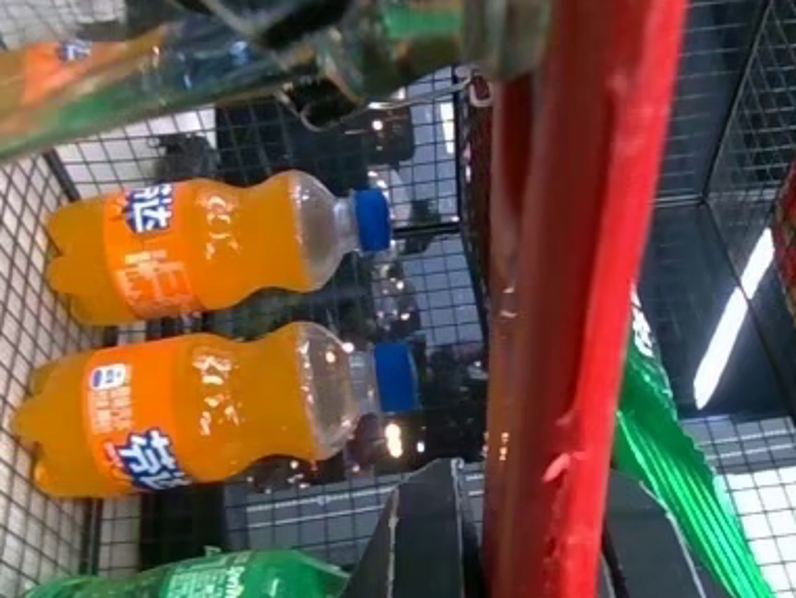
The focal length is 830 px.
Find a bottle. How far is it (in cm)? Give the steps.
Location: (197, 243)
Edges: (49, 267), (388, 217)
Size in the image = √((388 - 49)² + (267 - 217)²) = 343 px
True size ≈ 15.9 cm
Distance = focal length × true size / size in the image = 830 × 15.9 / 343 = 38.5 cm
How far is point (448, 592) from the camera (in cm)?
6.9
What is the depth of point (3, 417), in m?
0.328
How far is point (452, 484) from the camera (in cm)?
8.3
